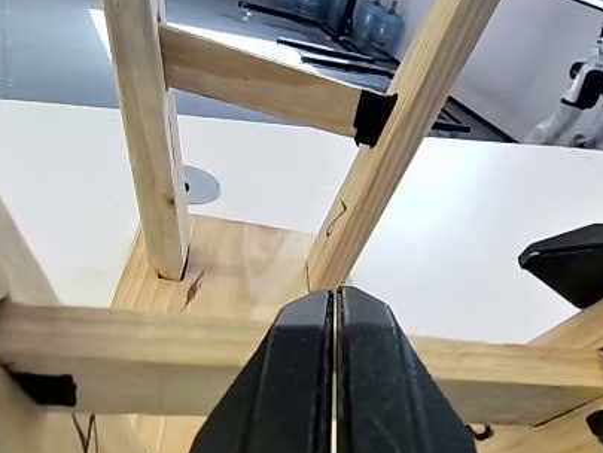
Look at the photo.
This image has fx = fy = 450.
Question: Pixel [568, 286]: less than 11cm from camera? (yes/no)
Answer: No

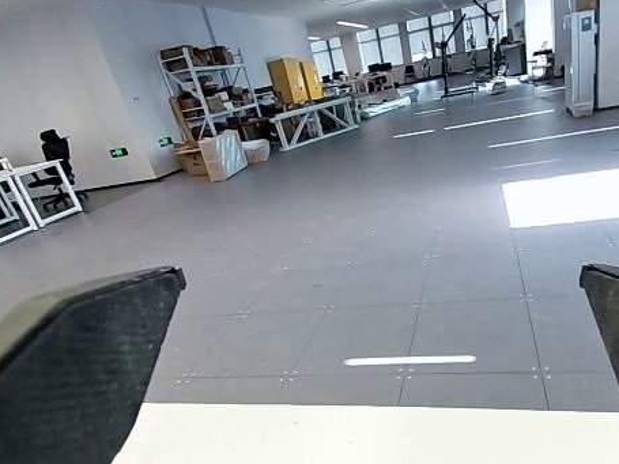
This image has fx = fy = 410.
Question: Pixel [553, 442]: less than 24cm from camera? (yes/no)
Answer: No

